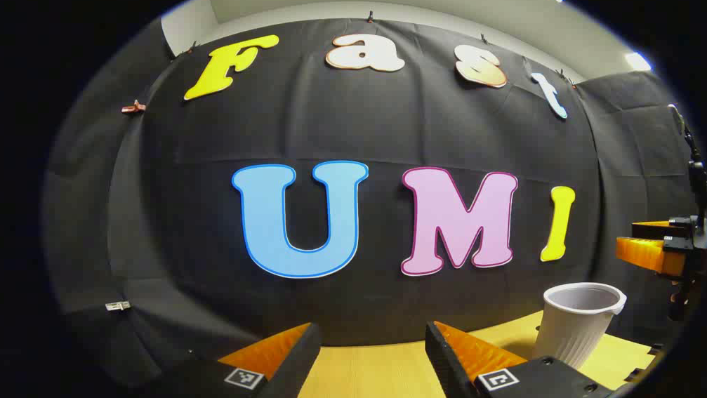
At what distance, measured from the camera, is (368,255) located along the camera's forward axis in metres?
0.44

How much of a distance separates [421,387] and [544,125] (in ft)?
3.01

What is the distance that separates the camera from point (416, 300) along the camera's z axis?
45.8cm

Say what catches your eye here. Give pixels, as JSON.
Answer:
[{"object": "yellow desk", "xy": [354, 395]}]

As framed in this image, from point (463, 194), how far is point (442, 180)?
60mm

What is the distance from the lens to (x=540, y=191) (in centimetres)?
46.5

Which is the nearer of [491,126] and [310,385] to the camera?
[310,385]

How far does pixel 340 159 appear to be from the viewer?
44.2 cm

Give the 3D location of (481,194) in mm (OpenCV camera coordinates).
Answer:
(290, -20, 454)

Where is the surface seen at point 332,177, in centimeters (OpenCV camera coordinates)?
(-4.1, -4.7, 43.4)

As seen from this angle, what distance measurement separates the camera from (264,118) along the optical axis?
43.8cm

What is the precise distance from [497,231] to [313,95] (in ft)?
1.86

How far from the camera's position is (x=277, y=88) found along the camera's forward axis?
453 millimetres

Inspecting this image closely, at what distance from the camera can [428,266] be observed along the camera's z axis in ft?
1.46

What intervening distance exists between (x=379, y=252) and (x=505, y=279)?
377 mm

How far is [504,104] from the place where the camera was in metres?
0.51
